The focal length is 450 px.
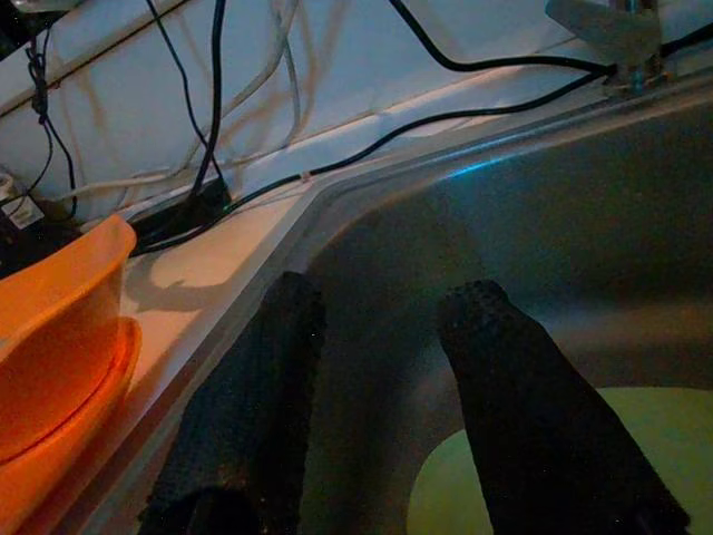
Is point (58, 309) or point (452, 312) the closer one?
point (452, 312)

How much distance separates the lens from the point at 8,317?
281 mm

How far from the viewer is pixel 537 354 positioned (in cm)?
7.2

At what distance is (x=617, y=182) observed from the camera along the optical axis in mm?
301

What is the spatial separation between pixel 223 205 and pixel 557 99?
0.339 metres

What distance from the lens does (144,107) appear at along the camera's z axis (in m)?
0.470

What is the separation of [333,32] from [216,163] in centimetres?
19.3

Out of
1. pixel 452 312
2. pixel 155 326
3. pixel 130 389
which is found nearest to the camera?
pixel 452 312

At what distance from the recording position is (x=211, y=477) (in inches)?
2.17

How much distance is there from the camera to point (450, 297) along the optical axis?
102mm

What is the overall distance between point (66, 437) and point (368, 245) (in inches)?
8.41

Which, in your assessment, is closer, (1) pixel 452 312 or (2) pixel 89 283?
(1) pixel 452 312

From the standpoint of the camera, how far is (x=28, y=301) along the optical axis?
0.960 ft

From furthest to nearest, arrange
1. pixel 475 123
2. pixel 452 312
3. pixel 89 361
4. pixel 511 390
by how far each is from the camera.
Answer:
pixel 475 123 → pixel 89 361 → pixel 452 312 → pixel 511 390

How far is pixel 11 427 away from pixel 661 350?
15.43 inches

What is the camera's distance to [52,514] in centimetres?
17.5

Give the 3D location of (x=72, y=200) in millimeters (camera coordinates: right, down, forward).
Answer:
(-374, -80, 582)

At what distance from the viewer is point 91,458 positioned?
0.197 meters

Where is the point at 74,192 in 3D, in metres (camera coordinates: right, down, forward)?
(-0.366, -0.088, 0.571)

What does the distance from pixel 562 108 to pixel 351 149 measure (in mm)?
191

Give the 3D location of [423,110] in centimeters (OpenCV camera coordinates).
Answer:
(6.0, -13.5, 40.2)

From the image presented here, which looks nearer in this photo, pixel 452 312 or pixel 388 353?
pixel 452 312

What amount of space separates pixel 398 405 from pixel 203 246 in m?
0.227
